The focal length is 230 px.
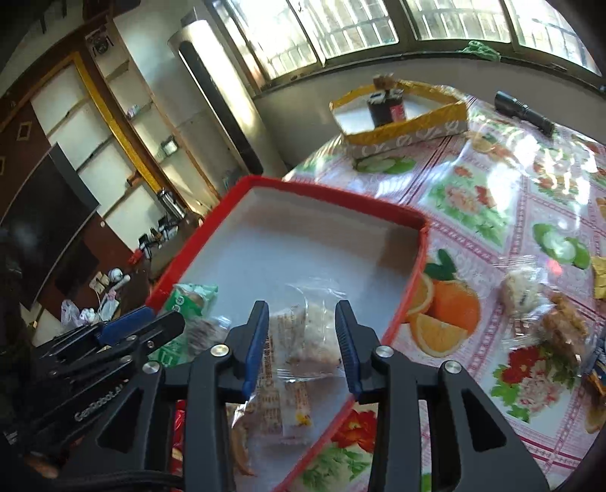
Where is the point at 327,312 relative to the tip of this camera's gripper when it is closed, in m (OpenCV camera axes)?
(0.015, 0.001, 0.007)

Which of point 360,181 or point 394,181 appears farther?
point 360,181

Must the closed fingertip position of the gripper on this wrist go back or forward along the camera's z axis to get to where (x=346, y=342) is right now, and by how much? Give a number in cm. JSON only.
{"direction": "back", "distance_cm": 4.3}

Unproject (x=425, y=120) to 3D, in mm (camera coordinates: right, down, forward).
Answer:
(152, -157, 221)

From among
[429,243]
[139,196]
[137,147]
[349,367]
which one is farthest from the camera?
[139,196]

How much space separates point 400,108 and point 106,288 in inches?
87.46

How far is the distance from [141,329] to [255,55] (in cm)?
214.9

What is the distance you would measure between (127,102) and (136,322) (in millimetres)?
1991

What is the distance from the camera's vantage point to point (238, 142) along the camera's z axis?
1.661 meters

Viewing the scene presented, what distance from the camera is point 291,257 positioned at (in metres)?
0.199

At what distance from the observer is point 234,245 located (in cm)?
22.9

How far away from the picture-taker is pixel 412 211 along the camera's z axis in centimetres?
15.1

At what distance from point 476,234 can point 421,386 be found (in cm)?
16.6

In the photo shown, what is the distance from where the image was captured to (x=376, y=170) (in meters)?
0.249

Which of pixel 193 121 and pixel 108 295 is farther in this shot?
pixel 193 121

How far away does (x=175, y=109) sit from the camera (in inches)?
58.72

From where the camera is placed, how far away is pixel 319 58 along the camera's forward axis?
3.787 feet

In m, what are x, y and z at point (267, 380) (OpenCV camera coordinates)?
(-0.020, 0.082, 0.128)

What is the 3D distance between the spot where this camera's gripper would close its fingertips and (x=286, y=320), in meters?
0.018

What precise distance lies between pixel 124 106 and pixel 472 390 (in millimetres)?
2143

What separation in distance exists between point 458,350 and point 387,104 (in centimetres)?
31.3

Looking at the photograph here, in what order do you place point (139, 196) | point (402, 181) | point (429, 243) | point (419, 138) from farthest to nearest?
1. point (139, 196)
2. point (419, 138)
3. point (402, 181)
4. point (429, 243)

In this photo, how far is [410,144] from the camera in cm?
25.4

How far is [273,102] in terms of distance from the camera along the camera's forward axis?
1.599 meters

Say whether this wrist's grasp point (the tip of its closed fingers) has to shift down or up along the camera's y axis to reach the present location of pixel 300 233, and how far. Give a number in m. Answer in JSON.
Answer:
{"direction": "up", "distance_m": 0.051}

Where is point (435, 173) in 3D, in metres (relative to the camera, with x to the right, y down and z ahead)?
(0.145, -0.081, 0.210)
